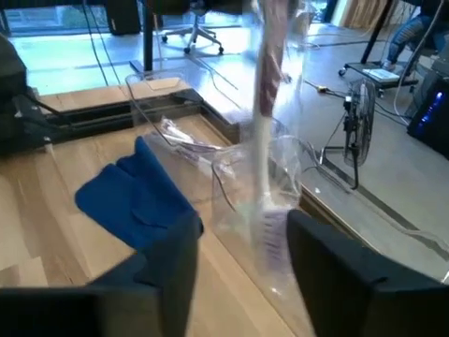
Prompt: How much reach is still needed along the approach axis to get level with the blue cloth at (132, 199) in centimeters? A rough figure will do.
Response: 31

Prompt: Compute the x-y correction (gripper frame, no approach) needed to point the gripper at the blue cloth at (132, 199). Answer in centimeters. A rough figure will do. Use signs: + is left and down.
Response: 14, 14

